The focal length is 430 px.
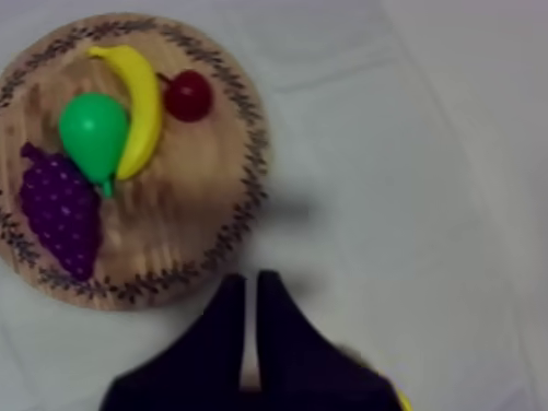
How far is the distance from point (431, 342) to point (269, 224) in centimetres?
22.3

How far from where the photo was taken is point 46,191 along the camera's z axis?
32.4 centimetres

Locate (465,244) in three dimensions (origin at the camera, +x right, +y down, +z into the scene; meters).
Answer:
(0.225, 0.045, 0.463)

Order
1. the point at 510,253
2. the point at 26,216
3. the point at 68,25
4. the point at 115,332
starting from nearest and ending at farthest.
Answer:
the point at 26,216 → the point at 115,332 → the point at 68,25 → the point at 510,253

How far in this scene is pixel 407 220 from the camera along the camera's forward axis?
45.0 cm

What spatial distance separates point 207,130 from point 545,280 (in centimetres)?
42.3

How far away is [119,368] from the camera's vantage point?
0.353 metres

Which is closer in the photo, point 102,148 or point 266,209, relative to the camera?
point 102,148

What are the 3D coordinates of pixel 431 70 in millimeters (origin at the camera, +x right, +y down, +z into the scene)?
(200, -171, 495)

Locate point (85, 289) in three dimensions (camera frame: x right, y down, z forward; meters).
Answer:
(-0.169, 0.076, 0.352)

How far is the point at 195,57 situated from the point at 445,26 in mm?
302

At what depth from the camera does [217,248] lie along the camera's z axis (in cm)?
38.4

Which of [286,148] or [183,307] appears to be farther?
[286,148]

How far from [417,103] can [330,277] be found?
238mm

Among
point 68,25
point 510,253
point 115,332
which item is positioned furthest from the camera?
point 510,253

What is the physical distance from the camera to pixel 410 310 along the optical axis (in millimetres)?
431

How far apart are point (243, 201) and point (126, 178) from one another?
0.111 metres

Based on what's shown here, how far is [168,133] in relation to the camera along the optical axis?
40.6 cm

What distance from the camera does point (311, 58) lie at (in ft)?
1.518

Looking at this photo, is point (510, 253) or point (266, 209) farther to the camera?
point (510, 253)

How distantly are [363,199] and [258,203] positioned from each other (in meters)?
0.116

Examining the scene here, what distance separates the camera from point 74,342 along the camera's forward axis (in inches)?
13.69

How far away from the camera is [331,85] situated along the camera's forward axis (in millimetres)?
461
